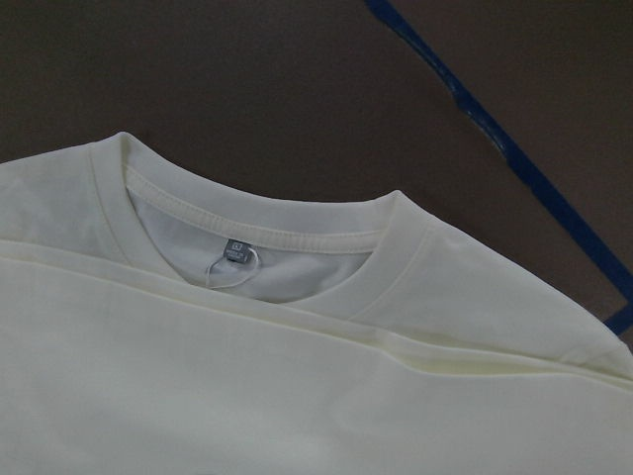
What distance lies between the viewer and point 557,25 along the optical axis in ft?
0.765

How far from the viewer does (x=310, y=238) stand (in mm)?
258

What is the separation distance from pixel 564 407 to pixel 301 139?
203 mm

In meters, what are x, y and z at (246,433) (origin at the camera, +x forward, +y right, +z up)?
(0.271, -0.042, -0.117)

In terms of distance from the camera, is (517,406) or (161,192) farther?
(161,192)

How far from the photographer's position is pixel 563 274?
0.802 ft

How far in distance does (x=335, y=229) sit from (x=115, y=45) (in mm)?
171

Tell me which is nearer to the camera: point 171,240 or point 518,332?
point 518,332

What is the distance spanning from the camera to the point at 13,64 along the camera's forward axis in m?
0.282

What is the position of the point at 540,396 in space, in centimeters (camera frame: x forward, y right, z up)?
(24.4, 11.9, -8.6)

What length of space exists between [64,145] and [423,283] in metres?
0.231

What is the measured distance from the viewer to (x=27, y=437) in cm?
30.6

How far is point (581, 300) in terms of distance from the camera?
24.4 cm

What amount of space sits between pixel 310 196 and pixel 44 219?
170 mm

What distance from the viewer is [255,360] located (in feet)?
0.877

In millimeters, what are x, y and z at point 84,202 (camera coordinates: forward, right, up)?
(281, -143, 21)

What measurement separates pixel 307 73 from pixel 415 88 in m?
0.061

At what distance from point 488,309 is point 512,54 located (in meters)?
0.134

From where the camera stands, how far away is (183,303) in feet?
0.903

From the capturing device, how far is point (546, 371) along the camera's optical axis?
0.243 m
